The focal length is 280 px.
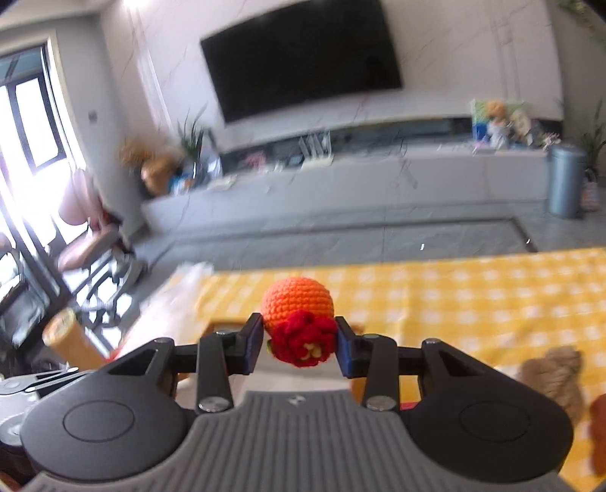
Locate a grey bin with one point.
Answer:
[566,181]

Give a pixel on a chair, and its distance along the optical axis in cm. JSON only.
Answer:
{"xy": [90, 242], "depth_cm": 128.8}

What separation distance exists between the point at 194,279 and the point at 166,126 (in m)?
1.782

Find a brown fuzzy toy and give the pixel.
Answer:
(557,374)

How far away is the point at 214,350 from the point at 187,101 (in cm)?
215.8

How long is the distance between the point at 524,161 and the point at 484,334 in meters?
1.409

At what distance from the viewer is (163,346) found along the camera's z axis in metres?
0.080

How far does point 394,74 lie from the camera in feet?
4.119

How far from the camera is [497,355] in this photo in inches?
12.23

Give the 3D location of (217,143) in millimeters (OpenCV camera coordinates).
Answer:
(-586, -809, 1894)

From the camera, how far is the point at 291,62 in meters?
1.363

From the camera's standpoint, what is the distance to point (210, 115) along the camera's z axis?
177.1cm

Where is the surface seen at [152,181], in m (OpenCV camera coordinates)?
(-1.127, -0.567, 1.941)

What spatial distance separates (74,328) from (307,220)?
4.720 feet

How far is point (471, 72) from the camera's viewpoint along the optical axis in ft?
3.803

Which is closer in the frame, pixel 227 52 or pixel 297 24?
pixel 297 24

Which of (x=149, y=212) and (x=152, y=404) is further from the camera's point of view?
(x=149, y=212)

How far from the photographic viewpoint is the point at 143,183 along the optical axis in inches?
80.80

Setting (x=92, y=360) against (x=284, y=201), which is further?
(x=284, y=201)

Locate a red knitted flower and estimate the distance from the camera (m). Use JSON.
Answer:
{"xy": [299, 314], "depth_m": 0.107}

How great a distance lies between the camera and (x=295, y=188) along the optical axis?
1.679 meters
